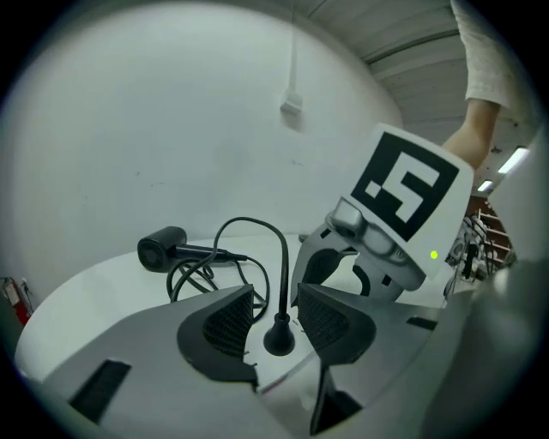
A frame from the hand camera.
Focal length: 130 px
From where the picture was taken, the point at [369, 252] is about 9.5cm away.
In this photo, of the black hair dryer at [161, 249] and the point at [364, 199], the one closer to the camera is the point at [364, 199].
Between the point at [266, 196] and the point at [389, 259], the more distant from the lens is the point at [266, 196].
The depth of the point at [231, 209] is 43.7cm.
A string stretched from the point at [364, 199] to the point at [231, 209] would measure 41.2cm.
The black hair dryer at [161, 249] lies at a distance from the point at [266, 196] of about 37.3cm.
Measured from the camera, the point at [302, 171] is 53.5cm away.
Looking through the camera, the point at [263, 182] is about 47.1cm away.
